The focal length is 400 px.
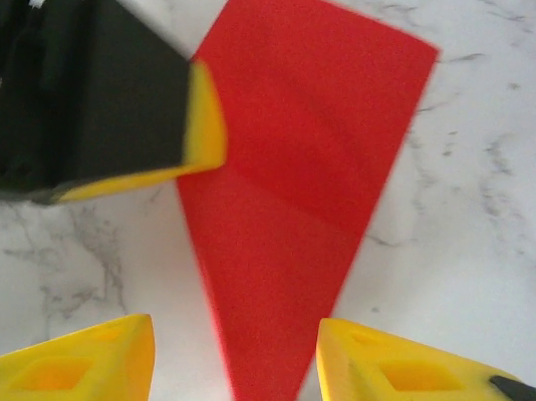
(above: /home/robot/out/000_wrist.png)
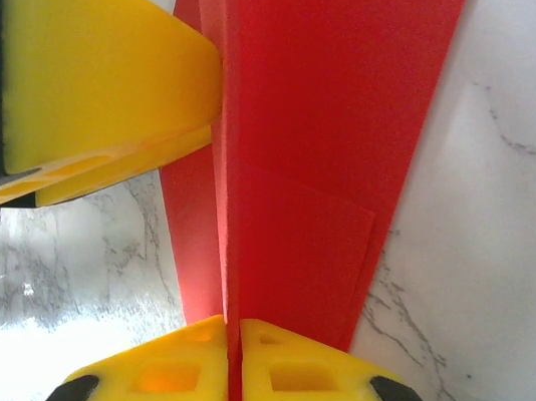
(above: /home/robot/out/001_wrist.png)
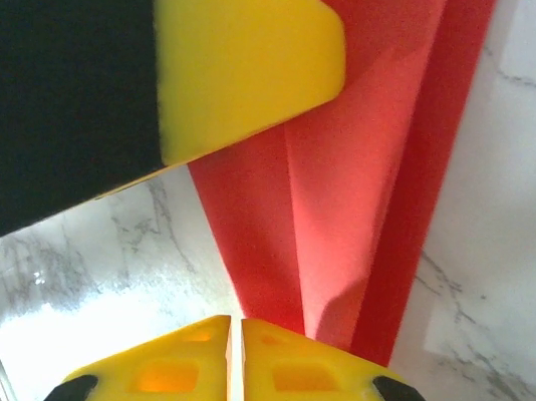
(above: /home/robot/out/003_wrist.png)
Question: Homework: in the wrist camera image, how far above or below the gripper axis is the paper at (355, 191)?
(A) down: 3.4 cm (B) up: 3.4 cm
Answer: B

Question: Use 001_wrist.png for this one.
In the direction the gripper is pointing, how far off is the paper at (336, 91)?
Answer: 1.8 cm

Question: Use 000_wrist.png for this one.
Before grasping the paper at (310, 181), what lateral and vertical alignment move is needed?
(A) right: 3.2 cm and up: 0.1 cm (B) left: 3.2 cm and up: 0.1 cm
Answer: A

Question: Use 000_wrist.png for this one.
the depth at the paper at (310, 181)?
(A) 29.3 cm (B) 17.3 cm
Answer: B

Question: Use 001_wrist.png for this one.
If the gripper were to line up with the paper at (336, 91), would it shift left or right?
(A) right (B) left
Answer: A

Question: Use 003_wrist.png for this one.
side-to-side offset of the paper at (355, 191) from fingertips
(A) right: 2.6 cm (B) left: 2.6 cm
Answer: A

